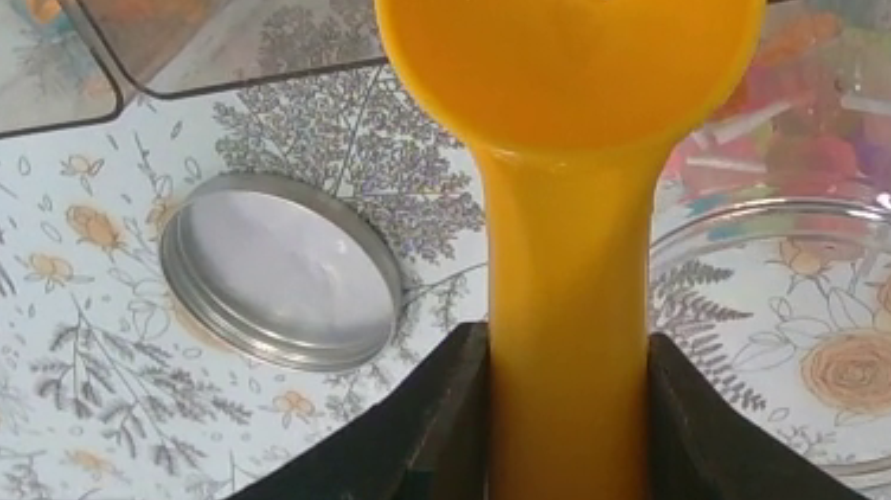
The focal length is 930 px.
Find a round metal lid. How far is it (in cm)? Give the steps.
Position in the image: (271, 264)
Edge pixels: (170, 216), (395, 328)
Apparent span = √((395 − 170)² + (328 − 216)²) = 251 px
Physical span ≈ 8.7 cm
Distance = focal length × physical span ÷ apparent span = 930 × 8.7 ÷ 251 = 32.2 cm
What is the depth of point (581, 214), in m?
0.13
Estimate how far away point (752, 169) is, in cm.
23.0
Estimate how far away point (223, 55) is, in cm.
27.7
